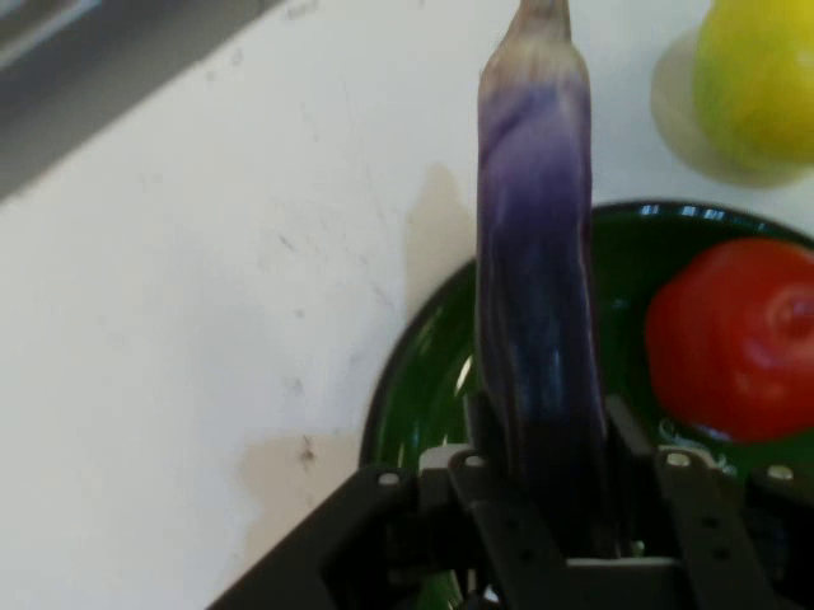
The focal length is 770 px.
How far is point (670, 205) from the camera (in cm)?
29.2
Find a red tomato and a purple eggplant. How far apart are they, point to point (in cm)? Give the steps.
Red tomato: at (730, 337), depth ≈ 25.5 cm
Purple eggplant: at (536, 291), depth ≈ 15.1 cm
Gap in the image plane ≈ 8.2 cm
Depth gap = 25.5 - 15.1 = 10.4 cm
Total distance = sqrt(gap in the image plane^2 + depth gap^2) = sqrt(8.2^2 + 10.4^2) = 13.2 cm
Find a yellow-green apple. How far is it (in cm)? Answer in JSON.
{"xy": [757, 75], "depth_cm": 28.7}
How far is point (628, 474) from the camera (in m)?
0.14
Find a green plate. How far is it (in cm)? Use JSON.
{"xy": [420, 381], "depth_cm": 29.1}
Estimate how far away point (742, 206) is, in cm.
33.5
